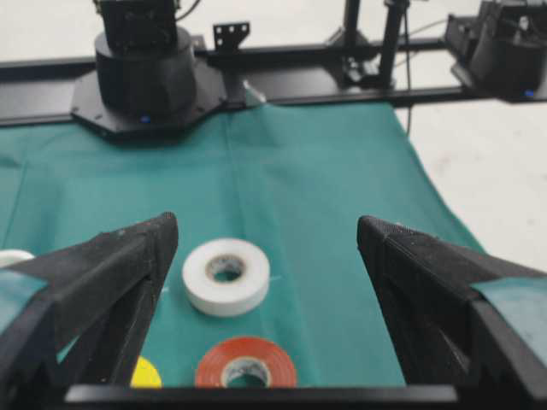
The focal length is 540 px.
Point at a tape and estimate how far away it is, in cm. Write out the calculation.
Pixel: (226, 271)
Opposite edges: (182, 277), (268, 277)
Span in the image = 268 - 182 = 86 px
Actual span ≈ 7.5 cm
Depth = focal length · actual span / span in the image = 540 · 7.5 / 86 = 47.1 cm
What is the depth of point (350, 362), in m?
0.443
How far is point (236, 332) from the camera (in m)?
0.458
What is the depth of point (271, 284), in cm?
50.2
